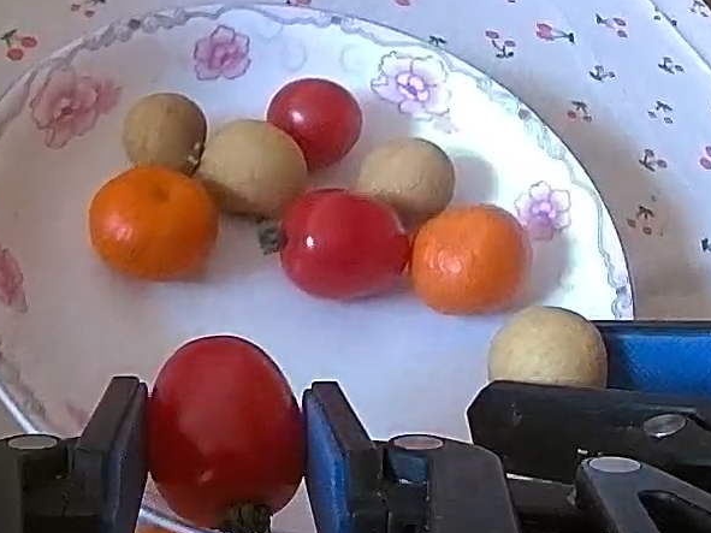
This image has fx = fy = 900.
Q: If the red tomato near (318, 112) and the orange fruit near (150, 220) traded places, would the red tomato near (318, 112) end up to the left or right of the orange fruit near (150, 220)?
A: Left
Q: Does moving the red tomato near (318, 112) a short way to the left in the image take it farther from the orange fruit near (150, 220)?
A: No
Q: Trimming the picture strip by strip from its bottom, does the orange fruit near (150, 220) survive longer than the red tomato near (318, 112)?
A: No
